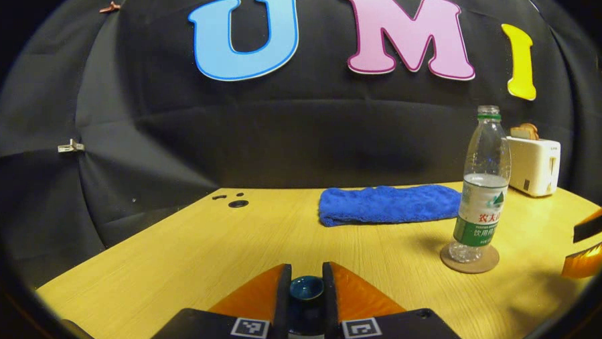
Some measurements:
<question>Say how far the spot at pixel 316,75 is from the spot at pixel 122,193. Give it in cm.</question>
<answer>73.0cm</answer>
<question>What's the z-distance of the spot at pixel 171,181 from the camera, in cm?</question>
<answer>61.9cm</answer>
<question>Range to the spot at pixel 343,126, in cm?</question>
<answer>50.3cm</answer>
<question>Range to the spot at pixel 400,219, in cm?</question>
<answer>34.8cm</answer>
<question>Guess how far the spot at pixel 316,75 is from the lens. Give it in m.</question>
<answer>0.459m</answer>
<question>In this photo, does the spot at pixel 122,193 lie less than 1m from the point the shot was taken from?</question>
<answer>yep</answer>
